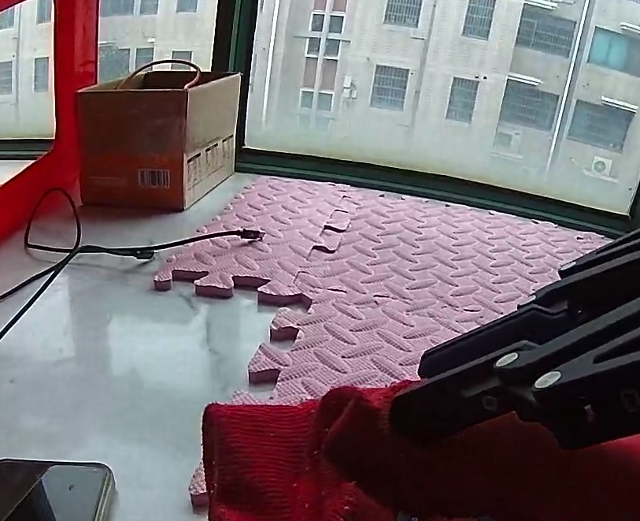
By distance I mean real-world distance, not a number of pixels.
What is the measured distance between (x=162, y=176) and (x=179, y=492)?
0.448 metres

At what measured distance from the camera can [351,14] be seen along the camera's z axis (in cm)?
75.1

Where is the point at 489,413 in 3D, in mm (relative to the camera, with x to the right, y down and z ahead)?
(49, 44, 161)

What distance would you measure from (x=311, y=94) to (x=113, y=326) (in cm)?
48.9

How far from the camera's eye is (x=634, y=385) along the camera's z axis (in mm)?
113

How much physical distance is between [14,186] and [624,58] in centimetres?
74.9

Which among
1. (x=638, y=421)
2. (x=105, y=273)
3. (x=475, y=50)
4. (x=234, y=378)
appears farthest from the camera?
(x=475, y=50)

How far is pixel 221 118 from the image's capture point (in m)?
0.731

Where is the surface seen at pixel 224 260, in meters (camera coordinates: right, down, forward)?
(-0.086, -0.002, 0.525)

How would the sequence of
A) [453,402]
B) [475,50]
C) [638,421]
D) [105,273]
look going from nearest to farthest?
[638,421], [453,402], [105,273], [475,50]

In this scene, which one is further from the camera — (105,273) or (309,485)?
(105,273)

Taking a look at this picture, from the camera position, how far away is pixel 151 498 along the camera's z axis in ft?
0.902

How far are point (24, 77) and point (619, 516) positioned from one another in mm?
1054

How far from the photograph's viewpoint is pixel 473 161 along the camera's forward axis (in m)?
0.789

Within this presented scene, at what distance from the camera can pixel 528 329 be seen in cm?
18.9

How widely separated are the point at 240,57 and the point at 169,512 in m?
0.657

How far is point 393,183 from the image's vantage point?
780 mm

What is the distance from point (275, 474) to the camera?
171 mm

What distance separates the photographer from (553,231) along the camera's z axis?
68.3 centimetres

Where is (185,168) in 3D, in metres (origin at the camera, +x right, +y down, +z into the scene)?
(-0.155, -0.109, 0.657)

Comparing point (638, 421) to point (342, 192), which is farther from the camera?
point (342, 192)

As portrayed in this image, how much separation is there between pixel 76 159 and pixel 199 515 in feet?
1.790
